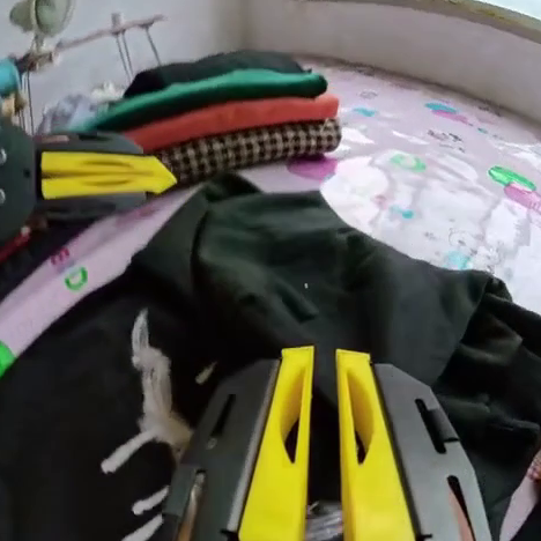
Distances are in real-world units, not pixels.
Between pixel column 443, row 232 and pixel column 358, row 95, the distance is 1.00 m.
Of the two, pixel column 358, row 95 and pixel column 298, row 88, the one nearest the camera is pixel column 298, row 88.
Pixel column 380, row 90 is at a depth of 1.36 m.
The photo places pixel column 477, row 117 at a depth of 1.16 m.
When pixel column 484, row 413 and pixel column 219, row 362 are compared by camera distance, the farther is pixel column 219, row 362.
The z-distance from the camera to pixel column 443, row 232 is 0.55 m.
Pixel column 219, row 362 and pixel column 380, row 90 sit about 1.48 m from each other.
